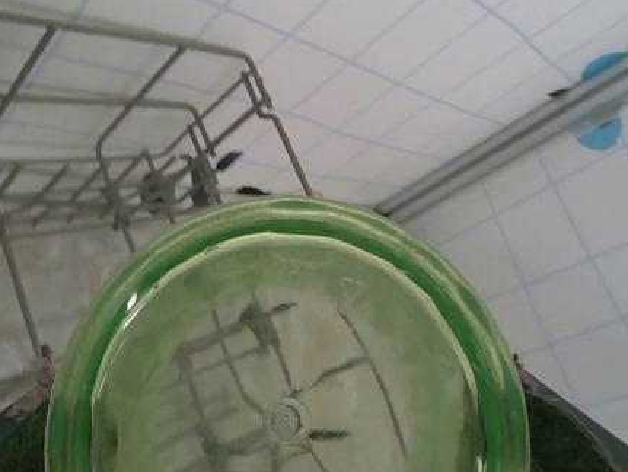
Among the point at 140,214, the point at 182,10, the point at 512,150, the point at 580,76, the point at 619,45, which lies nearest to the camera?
the point at 182,10

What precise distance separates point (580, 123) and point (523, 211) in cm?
11.8

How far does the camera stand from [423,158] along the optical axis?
690mm

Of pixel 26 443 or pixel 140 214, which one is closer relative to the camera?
pixel 26 443

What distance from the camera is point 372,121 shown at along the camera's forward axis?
56.4cm

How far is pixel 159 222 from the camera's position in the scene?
0.462 m

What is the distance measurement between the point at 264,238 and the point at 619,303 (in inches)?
24.85

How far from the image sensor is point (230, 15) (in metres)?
0.364

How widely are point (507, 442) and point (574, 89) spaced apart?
2.063ft

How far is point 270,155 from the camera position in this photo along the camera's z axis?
0.562m

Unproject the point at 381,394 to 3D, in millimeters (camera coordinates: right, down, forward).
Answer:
(10, 25, 91)

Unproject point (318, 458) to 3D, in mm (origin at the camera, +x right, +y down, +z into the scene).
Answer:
(1, 34, 88)

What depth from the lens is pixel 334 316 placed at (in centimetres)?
9.5

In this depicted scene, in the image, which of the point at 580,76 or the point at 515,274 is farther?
the point at 515,274

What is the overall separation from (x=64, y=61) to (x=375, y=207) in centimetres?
51.0

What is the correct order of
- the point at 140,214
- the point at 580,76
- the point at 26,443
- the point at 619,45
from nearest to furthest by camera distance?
the point at 26,443
the point at 140,214
the point at 619,45
the point at 580,76

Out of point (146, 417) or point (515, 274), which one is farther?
point (515, 274)

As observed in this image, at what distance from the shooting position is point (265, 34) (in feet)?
1.293

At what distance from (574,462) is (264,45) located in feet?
1.234

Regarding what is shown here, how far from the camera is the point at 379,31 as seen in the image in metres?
0.433

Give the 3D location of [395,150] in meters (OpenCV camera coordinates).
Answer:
(0.091, -0.096, 0.648)

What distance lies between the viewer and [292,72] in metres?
0.445
